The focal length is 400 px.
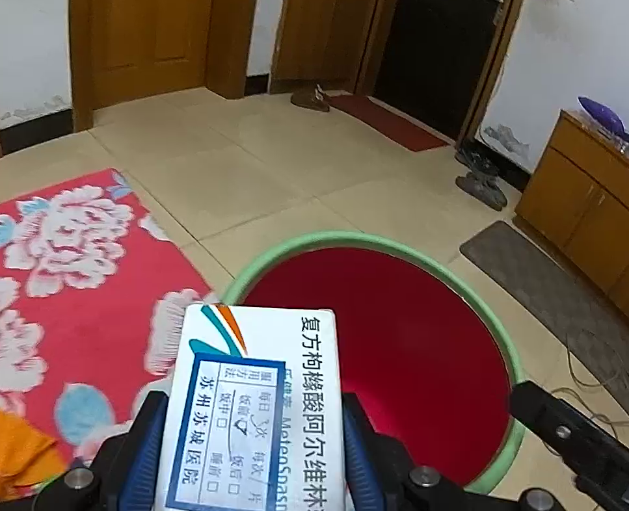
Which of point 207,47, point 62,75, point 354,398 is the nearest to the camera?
point 354,398

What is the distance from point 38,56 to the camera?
1189 mm

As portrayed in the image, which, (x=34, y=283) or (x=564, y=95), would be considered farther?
(x=564, y=95)

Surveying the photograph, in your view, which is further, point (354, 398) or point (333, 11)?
point (333, 11)

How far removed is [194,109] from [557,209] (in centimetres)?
177.6

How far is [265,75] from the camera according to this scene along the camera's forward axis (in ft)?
7.189

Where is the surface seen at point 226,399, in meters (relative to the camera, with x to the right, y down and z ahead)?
(-0.023, 0.038, 0.100)

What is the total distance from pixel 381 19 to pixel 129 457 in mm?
2854

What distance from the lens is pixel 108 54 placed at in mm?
1616

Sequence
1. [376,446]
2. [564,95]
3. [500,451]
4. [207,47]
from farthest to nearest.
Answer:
[207,47]
[564,95]
[500,451]
[376,446]

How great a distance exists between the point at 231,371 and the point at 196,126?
6.011 ft

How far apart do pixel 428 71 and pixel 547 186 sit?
4.146 ft

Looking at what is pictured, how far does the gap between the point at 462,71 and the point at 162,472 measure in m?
2.635

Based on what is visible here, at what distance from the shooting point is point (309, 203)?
1.416 metres

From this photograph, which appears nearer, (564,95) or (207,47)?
(564,95)

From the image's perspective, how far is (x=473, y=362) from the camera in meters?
0.332

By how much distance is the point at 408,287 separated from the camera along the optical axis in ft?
1.217

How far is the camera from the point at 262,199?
137.0cm

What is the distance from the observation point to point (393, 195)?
1618 millimetres

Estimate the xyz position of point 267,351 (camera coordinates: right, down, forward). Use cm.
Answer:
(-1.3, 2.8, 11.4)

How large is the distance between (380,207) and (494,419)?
4.184 feet

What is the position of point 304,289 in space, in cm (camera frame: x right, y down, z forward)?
(-0.9, 3.0, 35.8)

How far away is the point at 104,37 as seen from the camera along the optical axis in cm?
153.9
